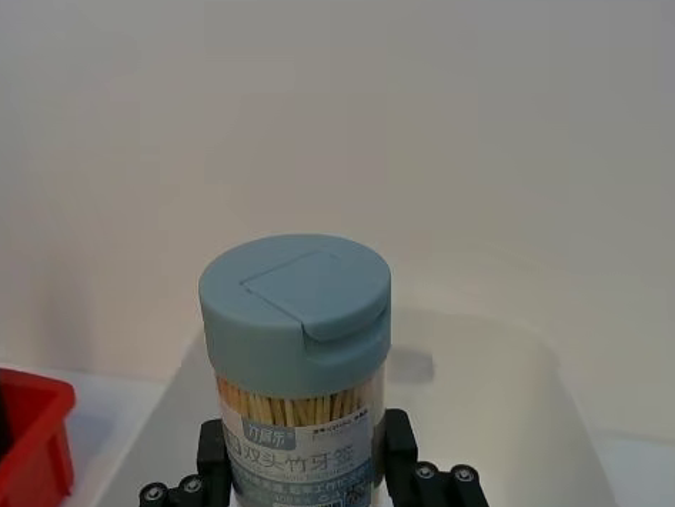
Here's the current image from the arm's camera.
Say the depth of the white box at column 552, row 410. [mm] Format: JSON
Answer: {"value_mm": 317}
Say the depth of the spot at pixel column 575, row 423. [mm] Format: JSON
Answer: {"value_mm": 286}
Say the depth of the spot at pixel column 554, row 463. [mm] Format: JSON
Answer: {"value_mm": 304}
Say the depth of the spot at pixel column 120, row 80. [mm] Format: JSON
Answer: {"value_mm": 345}
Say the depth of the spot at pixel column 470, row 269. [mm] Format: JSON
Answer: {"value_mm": 384}
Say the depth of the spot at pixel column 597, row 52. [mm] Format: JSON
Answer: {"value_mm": 314}
